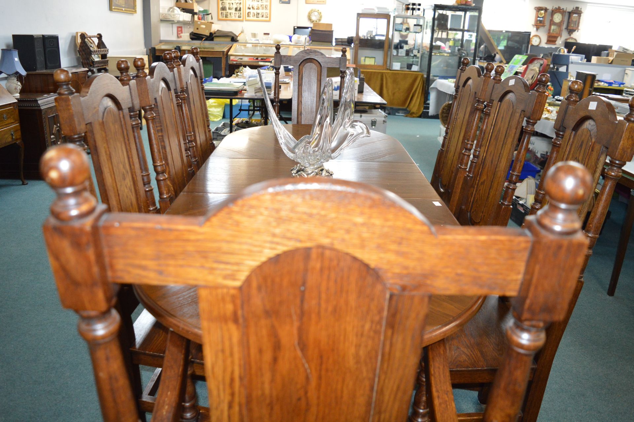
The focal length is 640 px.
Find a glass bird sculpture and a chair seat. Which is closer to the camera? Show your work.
Glass bird sculpture: at (321, 131), depth: about 209.8 cm
Chair seat: at (480, 344), depth: about 167.0 cm
Comparison: 167.0 < 209.8
Closer: chair seat
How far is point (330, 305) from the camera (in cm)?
101.6
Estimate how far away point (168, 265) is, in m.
1.004
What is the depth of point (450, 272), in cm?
100.9
